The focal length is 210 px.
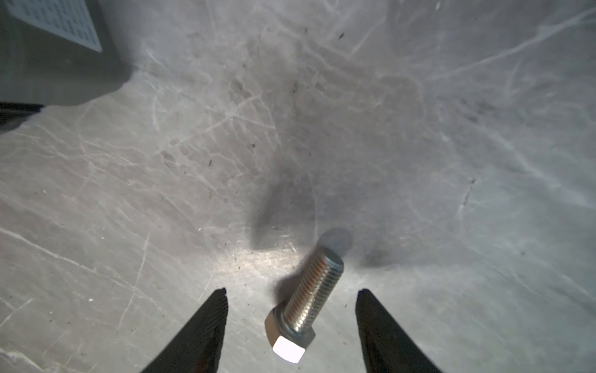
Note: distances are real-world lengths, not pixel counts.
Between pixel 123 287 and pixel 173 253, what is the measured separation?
45 millimetres

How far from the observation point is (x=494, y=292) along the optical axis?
10.8 centimetres

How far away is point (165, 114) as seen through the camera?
0.344ft

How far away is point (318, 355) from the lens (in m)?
0.128

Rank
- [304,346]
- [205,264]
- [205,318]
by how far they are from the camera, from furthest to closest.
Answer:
[205,264] → [304,346] → [205,318]

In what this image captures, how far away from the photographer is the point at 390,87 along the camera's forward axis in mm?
92

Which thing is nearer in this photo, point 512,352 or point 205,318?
point 205,318

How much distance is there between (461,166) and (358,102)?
55 mm

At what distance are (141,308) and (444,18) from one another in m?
0.217

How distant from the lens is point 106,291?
135 millimetres

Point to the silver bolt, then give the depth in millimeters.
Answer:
(309, 297), 102 millimeters

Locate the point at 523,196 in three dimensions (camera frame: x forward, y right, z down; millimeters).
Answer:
(96, 107, 7)

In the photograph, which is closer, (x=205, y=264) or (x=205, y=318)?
(x=205, y=318)

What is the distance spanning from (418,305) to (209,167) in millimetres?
132

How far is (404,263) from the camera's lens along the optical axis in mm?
109

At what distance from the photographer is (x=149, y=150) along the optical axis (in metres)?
0.110

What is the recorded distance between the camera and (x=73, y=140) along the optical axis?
0.113 meters

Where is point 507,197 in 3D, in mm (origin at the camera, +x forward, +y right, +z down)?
(97, 101, 7)
